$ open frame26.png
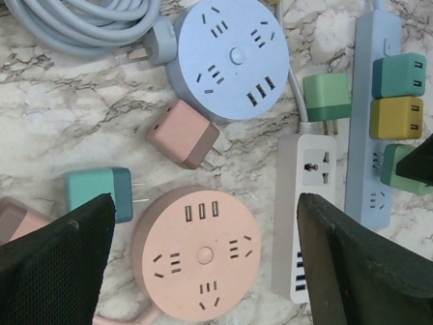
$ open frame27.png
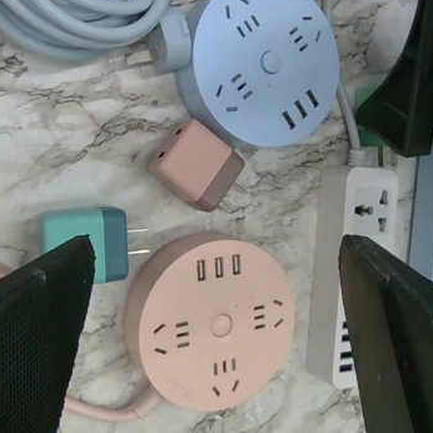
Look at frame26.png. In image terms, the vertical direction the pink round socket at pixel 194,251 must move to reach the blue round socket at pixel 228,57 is up.
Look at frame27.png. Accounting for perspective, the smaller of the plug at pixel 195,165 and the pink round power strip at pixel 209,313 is the plug.
